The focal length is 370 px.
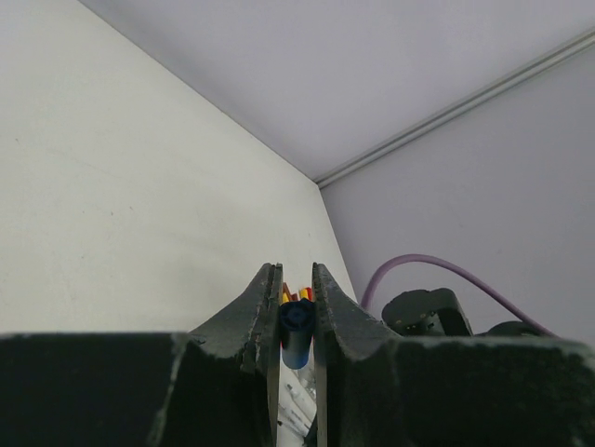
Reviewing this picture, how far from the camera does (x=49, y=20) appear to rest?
0.400m

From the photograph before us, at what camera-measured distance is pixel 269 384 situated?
8.4 centimetres

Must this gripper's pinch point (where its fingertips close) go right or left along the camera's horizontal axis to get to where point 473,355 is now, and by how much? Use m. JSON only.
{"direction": "right", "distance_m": 0.016}

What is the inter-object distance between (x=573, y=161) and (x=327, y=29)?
0.577 m

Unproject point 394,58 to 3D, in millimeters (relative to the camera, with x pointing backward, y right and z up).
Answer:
(-720, 192, 336)

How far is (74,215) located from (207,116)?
0.353 m

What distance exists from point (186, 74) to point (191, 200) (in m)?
0.270

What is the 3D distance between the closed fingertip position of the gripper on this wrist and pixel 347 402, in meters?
0.097

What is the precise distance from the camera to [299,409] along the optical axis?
48.0 centimetres

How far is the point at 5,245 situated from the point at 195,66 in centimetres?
45.6

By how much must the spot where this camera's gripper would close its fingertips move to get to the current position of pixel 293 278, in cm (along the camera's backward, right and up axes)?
(-48.4, -0.8, -7.1)

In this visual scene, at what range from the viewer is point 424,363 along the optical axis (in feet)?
0.105

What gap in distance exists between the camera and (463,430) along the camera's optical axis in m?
0.029

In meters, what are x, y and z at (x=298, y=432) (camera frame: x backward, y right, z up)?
(-0.456, 0.001, -0.258)

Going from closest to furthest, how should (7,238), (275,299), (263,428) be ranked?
1. (263,428)
2. (275,299)
3. (7,238)

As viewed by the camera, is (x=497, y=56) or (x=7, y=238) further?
(x=497, y=56)

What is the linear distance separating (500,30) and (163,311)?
813mm

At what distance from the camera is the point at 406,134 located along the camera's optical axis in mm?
941

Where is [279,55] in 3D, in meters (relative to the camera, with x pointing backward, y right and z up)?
(-0.643, -0.033, 0.304)

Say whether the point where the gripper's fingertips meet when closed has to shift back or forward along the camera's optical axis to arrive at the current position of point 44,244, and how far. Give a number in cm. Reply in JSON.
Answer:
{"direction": "forward", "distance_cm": 13.7}

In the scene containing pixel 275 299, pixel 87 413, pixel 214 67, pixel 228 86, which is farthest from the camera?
pixel 228 86

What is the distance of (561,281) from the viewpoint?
2.327 feet

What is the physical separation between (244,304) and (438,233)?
833mm

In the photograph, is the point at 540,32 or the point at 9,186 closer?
the point at 9,186

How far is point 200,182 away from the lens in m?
0.519

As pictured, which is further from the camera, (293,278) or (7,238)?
(293,278)

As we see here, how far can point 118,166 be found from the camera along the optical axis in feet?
1.288
